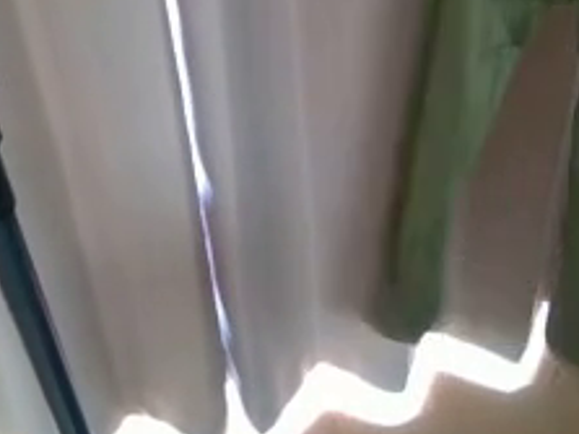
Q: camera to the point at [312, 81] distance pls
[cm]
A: approx. 69.7 centimetres
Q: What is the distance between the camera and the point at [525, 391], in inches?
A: approx. 43.3 inches
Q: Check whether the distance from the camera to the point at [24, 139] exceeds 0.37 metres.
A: yes
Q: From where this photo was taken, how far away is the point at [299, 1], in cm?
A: approx. 63.2 centimetres
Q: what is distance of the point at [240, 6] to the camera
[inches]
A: approx. 24.5 inches
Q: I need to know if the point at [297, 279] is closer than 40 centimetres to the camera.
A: no
